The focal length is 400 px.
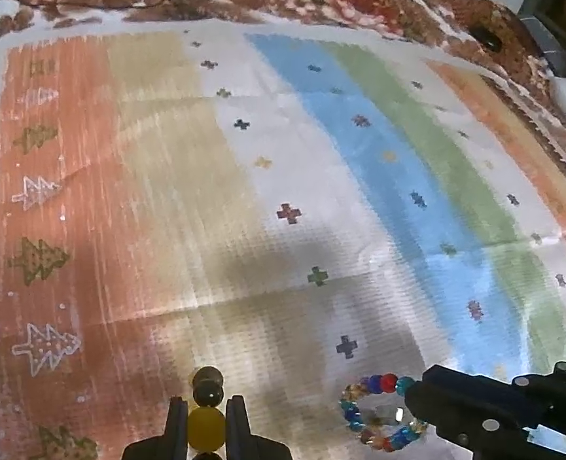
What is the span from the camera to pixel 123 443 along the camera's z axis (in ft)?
0.597

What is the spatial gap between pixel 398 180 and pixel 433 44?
0.548 metres

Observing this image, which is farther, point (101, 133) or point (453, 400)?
point (101, 133)

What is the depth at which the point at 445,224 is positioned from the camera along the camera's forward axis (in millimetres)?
376

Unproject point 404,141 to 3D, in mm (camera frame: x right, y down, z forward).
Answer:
(143, -107, 450)

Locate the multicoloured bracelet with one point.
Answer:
[377,411]

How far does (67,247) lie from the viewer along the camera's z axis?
25.0 cm

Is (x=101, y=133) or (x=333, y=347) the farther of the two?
(x=101, y=133)

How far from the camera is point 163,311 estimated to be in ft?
0.793

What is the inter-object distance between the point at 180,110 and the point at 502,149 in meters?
0.468

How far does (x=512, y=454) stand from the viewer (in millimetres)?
104

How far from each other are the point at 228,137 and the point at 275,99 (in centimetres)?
9.5

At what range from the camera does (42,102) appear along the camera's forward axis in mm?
338

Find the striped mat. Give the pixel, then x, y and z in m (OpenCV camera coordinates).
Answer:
(133,157), at (-0.122, -0.065, 0.319)

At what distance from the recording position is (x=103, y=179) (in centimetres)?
29.6

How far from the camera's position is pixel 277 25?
58.1cm

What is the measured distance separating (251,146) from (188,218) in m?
0.107

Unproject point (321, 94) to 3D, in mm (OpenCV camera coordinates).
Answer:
(50, -162, 461)

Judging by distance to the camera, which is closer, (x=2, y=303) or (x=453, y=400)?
(x=453, y=400)
